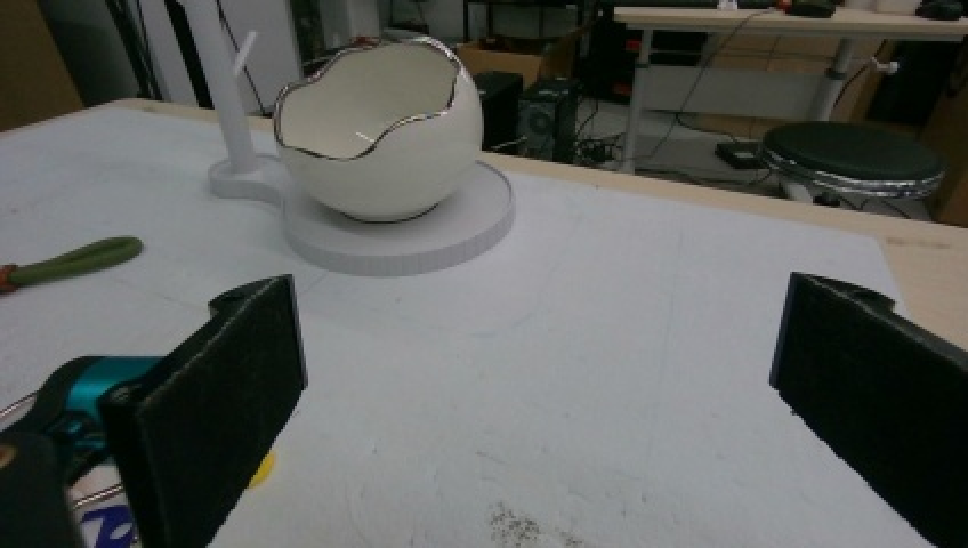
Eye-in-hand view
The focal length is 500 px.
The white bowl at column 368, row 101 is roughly 12.2 cm across.
